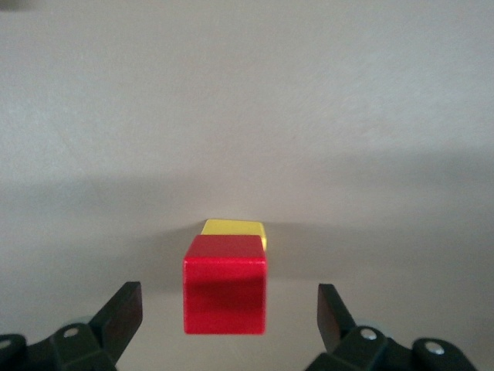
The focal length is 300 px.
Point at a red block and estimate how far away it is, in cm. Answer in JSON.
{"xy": [225, 267], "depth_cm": 18.1}
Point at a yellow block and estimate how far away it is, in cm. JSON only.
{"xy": [214, 226], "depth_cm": 25.8}
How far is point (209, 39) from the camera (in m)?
0.256
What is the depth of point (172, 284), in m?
0.286
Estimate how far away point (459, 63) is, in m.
0.262
